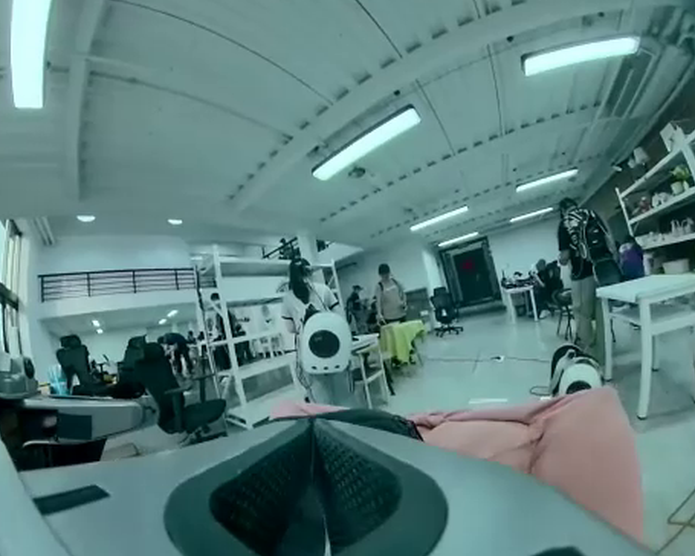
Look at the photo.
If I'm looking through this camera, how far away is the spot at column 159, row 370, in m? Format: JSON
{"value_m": 1.600}
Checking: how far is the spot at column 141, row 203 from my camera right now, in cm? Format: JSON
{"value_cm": 217.4}
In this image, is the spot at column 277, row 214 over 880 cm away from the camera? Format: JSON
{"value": false}
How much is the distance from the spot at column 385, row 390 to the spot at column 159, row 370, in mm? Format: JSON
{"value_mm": 2242}
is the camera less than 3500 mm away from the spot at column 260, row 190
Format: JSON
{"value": true}
